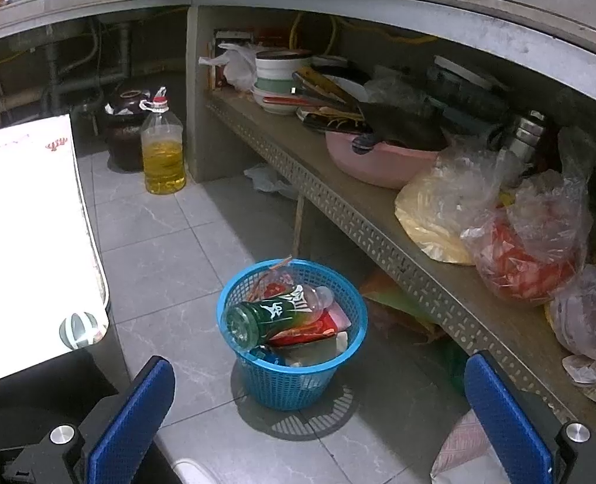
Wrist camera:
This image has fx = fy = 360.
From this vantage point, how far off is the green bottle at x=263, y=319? 50.8 cm
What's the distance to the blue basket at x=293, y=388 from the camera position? 57.1 cm
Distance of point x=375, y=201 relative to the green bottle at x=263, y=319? 27.4 cm
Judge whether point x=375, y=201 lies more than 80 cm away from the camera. no
